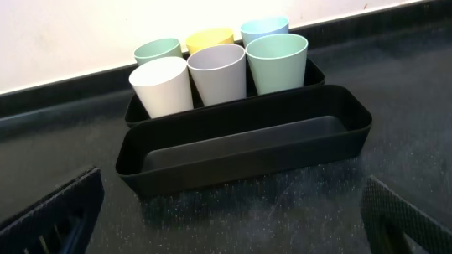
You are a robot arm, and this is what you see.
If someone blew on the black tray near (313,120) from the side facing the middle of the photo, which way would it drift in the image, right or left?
right
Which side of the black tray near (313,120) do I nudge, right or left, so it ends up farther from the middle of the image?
left
